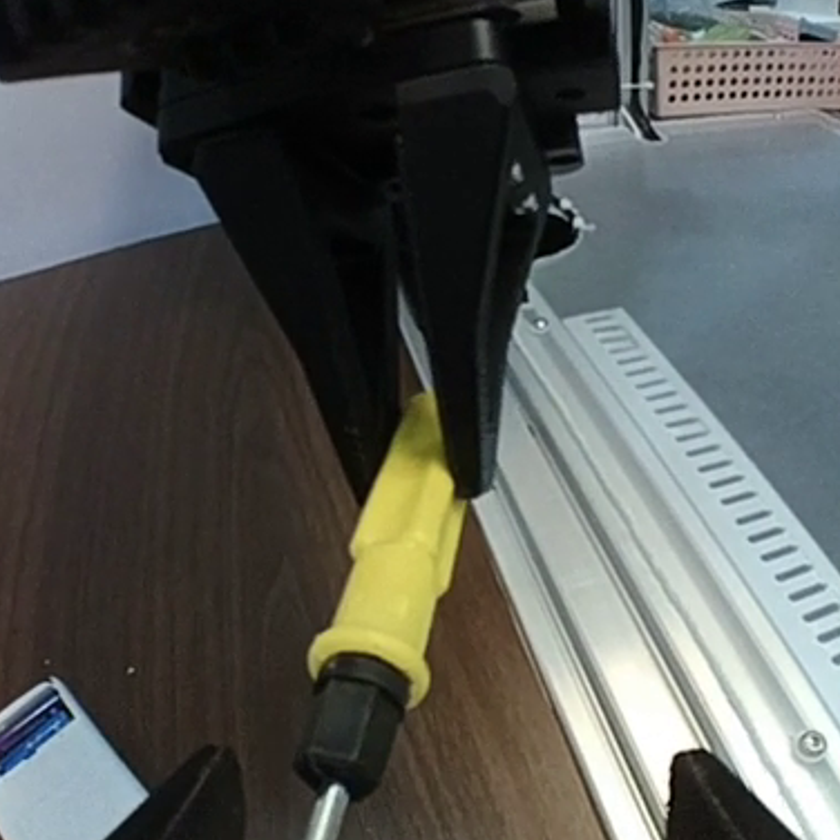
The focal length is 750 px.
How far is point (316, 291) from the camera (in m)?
0.135
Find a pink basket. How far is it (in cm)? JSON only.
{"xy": [702, 77], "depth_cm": 69.3}
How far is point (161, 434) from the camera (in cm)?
38.8
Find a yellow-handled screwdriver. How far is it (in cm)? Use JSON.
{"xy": [369, 669], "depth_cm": 10.2}
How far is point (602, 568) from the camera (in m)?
0.290
